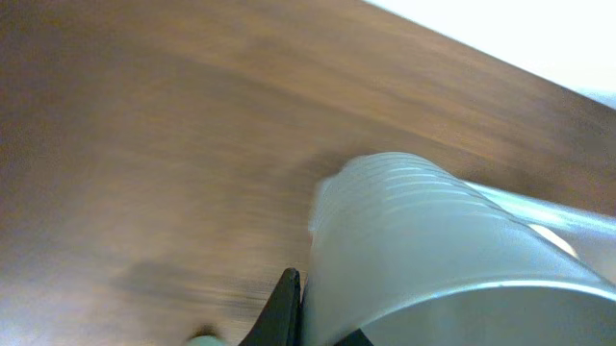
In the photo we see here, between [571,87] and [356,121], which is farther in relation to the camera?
[571,87]

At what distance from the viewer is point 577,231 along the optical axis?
0.493 metres

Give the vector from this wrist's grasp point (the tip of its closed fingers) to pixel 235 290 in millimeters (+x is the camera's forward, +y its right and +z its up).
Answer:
(271, -86, -104)

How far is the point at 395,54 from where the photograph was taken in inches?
16.22

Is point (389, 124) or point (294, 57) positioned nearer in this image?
point (294, 57)

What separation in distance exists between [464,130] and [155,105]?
402 mm

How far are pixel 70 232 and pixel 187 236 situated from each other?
0.378ft

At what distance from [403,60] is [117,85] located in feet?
1.135

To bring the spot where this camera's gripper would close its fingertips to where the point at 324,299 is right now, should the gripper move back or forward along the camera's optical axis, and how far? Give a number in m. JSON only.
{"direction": "back", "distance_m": 0.024}

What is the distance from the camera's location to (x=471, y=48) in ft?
1.450

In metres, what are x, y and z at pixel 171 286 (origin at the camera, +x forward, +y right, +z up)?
(0.348, -0.154, -0.127)

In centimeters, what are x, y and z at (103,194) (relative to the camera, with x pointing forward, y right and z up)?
(33.0, -21.9, -2.2)

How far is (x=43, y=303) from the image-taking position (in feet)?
1.042

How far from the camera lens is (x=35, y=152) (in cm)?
31.3

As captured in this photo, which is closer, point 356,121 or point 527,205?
point 356,121

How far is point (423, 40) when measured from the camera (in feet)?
1.387

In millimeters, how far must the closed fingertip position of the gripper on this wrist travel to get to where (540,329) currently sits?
77

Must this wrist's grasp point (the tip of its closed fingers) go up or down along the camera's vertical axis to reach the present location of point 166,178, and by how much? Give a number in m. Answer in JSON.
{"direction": "up", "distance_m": 0.029}

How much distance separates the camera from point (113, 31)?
1.083ft

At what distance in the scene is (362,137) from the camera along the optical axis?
0.402 meters

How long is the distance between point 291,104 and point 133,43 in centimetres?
18.3

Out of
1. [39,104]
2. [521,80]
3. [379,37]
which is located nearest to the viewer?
[39,104]

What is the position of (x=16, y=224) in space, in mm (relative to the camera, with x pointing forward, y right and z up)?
(311, -294, -51)

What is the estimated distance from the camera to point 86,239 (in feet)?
1.071

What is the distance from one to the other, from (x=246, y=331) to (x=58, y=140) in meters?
0.293

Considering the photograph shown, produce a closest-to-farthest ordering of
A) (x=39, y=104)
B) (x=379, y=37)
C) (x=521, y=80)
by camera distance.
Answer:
(x=39, y=104) < (x=379, y=37) < (x=521, y=80)

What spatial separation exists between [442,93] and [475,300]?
1.231ft
